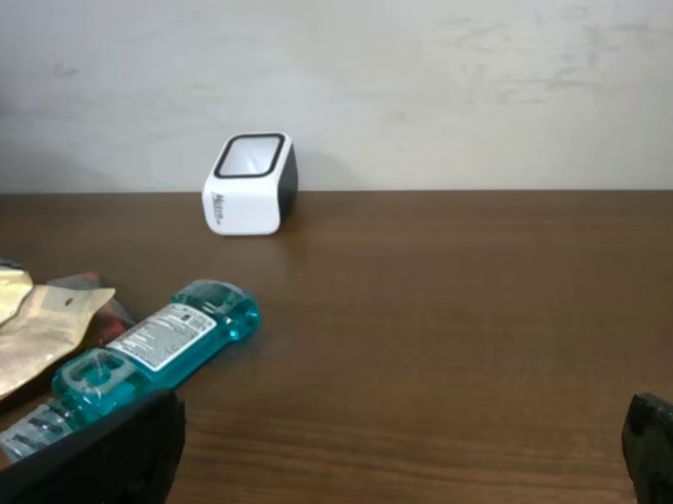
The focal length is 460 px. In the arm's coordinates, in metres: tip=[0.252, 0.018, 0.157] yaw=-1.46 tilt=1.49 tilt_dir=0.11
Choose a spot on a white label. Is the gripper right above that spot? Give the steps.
White label: at (175, 326)
Where the gripper would land: below the picture
Error right in the picture ≈ -0.178 m
Error up in the picture ≈ 0.203 m
Picture right, in the arm's axes = (cos(yaw), sin(yaw)) = (cos(-1.46), sin(-1.46)) = (0.111, -0.994)
Picture up, in the arm's axes = (-sin(yaw), cos(yaw)) = (0.994, 0.111)
Move = error right · picture right + error up · picture up = -0.178 · (0.111, -0.994) + 0.203 · (0.994, 0.111) = (0.182, 0.199) m
New position = tip + move = (0.252, 0.018) + (0.182, 0.199) = (0.434, 0.217) m
Distance to move = √(0.182² + 0.199²) = 0.270 m
Lined up (within 0.02 m)? 0.270 ≥ 0.02, so no
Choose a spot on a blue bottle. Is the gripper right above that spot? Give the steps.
Blue bottle: at (147, 360)
Where the gripper would land: below the picture
Error right in the picture ≈ -0.183 m
Error up in the picture ≈ 0.169 m
Picture right, in the arm's axes = (cos(yaw), sin(yaw)) = (cos(-1.46), sin(-1.46)) = (0.111, -0.994)
Picture up, in the arm's axes = (-sin(yaw), cos(yaw)) = (0.994, 0.111)
Move = error right · picture right + error up · picture up = -0.183 · (0.111, -0.994) + 0.169 · (0.994, 0.111) = (0.148, 0.201) m
New position = tip + move = (0.252, 0.018) + (0.148, 0.201) = (0.400, 0.219) m
Distance to move = √(0.148² + 0.201²) = 0.250 m
Lined up (within 0.02 m)? 0.250 ≥ 0.02, so no
